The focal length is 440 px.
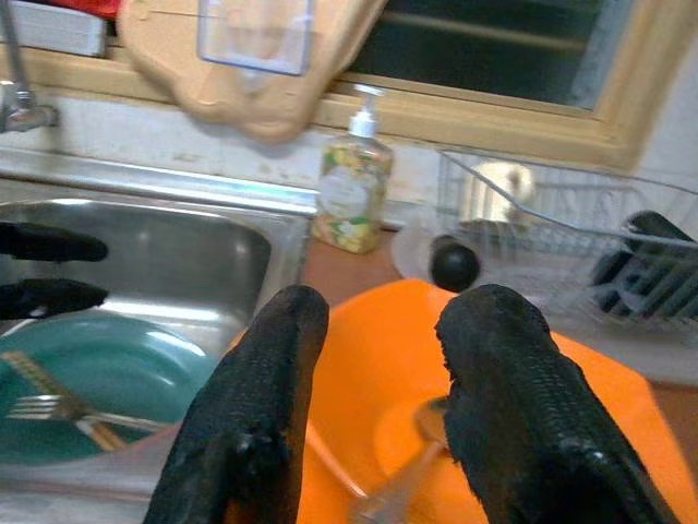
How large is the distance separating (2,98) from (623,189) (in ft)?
2.726

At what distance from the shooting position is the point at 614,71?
632 mm

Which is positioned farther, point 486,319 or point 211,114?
point 211,114

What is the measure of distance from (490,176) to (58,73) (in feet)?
1.928

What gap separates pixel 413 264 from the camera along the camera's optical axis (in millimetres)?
473

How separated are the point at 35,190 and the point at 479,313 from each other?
0.645m

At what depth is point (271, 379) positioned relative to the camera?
0.066 metres

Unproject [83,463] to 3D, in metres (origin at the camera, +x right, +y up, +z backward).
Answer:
(-0.136, -0.105, -0.223)

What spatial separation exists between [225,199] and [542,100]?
1.643 feet

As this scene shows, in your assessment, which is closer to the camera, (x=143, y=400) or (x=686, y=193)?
(x=143, y=400)

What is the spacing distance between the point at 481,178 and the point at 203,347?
1.221ft

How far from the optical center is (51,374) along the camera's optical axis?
41.2 cm

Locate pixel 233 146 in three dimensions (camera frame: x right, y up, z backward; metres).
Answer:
(-0.162, 0.157, -0.617)

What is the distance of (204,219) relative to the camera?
55.6cm

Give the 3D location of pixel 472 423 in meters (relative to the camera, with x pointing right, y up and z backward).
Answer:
(0.022, -0.029, -0.078)

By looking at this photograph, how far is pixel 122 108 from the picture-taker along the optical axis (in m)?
0.601

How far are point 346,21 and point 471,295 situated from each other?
548 millimetres

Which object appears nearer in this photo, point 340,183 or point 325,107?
point 340,183

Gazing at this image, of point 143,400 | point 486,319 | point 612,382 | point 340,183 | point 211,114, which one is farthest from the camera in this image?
point 211,114

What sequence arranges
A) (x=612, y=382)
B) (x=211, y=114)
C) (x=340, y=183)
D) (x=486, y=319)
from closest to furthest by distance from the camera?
(x=486, y=319), (x=612, y=382), (x=340, y=183), (x=211, y=114)

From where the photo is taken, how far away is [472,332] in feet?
0.273

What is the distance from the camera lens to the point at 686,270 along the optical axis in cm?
39.6

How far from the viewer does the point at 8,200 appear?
52.5 centimetres
